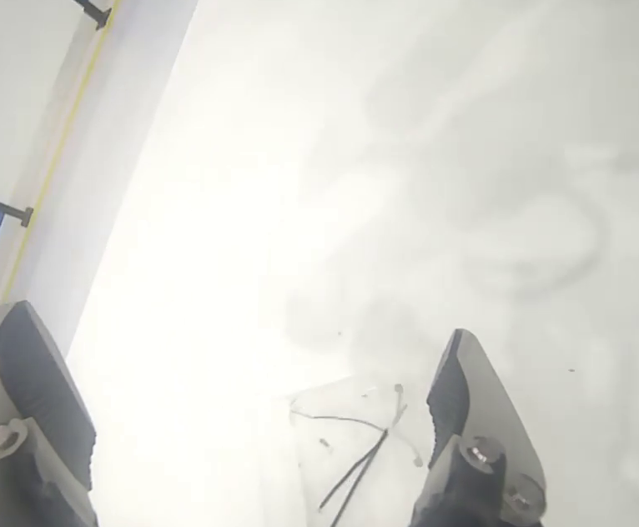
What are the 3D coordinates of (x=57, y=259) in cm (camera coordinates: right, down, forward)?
(-145.7, -3.8, 205.0)

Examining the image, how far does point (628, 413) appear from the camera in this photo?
201 millimetres

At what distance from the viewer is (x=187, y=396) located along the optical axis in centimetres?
34.7

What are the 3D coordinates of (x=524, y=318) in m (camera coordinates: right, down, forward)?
(0.113, 0.031, 0.237)

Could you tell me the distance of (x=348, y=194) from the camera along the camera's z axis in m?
0.325

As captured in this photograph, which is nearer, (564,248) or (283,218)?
(564,248)

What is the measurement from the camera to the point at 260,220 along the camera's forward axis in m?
0.364

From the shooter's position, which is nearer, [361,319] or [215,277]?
[361,319]

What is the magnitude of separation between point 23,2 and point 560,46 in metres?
3.204

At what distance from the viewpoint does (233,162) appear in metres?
0.409

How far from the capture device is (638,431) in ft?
0.643

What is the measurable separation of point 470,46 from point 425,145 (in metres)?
0.076

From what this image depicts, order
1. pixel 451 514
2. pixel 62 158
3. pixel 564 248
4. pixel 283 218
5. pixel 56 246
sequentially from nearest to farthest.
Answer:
pixel 451 514 → pixel 564 248 → pixel 283 218 → pixel 56 246 → pixel 62 158

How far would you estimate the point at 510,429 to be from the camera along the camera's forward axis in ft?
0.304

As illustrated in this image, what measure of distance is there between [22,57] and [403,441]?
10.534ft

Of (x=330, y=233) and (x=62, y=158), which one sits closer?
(x=330, y=233)

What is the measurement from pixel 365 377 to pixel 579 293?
5.05 inches

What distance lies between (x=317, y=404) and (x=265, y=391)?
48 millimetres

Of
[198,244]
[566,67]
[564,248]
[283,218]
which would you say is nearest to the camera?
[564,248]

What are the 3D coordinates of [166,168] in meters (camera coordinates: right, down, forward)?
(-0.181, -0.114, 0.467)

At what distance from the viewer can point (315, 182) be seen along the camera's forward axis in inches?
13.59

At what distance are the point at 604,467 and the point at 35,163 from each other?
3214 millimetres

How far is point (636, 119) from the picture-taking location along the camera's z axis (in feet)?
0.795
